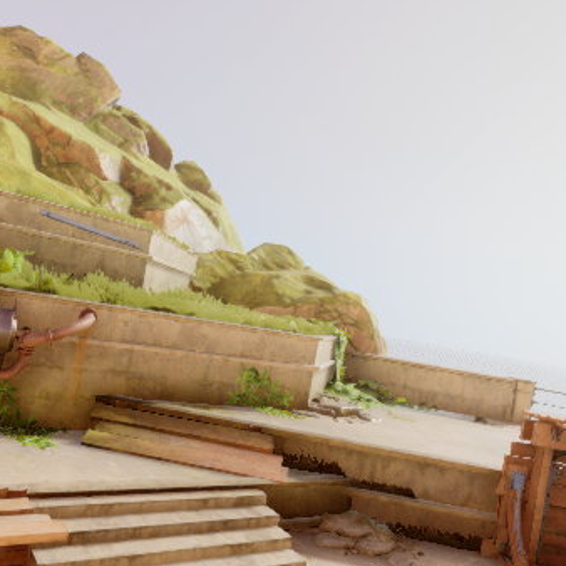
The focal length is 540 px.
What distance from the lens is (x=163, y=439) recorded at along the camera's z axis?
7474 millimetres

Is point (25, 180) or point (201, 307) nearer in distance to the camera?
point (201, 307)

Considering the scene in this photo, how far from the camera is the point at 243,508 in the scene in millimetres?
6594

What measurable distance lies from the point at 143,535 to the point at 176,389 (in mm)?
3253

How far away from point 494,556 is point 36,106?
17706 mm

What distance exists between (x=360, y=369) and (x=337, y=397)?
3.24 m

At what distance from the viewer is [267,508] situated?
6.76m

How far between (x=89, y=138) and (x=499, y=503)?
1593 centimetres

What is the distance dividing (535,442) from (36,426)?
706cm

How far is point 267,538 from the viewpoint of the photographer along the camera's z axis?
618 centimetres

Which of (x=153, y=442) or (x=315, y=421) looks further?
(x=315, y=421)

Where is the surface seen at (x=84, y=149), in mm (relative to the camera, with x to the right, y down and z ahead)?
(-6347, -4190, 16470)

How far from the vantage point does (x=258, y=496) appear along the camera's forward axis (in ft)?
22.2

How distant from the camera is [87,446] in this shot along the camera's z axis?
706cm

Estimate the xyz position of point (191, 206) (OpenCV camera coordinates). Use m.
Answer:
(-3.38, -2.71, 19.11)

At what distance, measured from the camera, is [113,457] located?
22.4ft

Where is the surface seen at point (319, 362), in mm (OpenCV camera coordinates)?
(645, 1587, 10646)

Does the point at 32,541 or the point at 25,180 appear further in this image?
the point at 25,180

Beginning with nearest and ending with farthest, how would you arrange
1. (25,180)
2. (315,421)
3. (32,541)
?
(32,541) → (315,421) → (25,180)

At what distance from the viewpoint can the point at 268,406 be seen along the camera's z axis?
376 inches

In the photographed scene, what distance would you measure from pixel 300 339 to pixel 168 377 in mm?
2612

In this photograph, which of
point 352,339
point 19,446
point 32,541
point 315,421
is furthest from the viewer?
point 352,339

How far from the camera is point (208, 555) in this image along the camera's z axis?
5656mm
